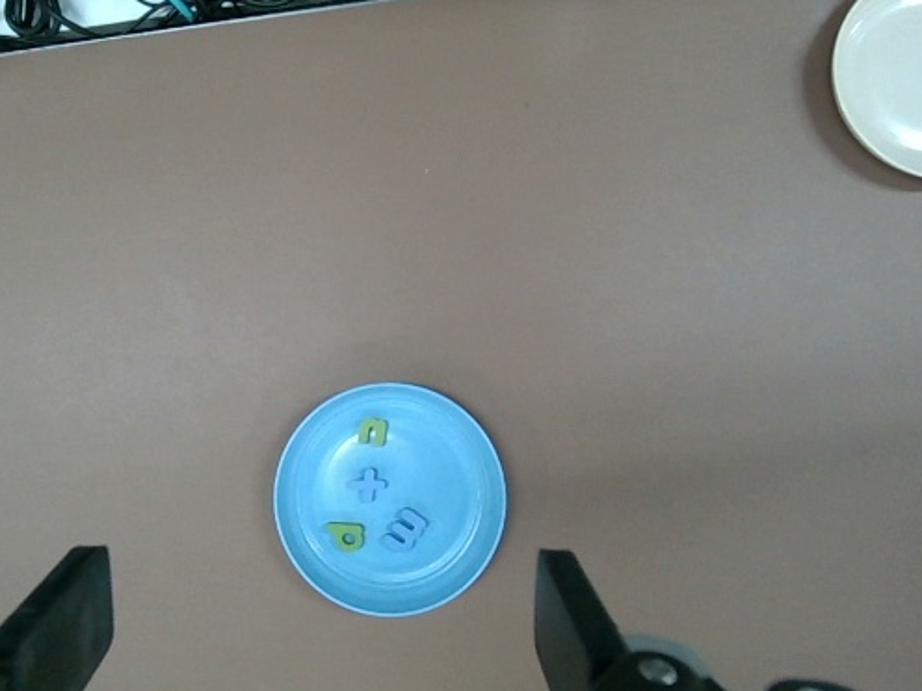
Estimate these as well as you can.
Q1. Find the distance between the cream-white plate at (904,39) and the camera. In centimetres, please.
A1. 65.2 cm

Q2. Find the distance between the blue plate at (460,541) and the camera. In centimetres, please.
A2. 63.1 cm

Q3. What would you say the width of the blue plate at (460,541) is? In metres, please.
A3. 0.204 m

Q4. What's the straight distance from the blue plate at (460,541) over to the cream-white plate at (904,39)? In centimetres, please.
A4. 60.9 cm

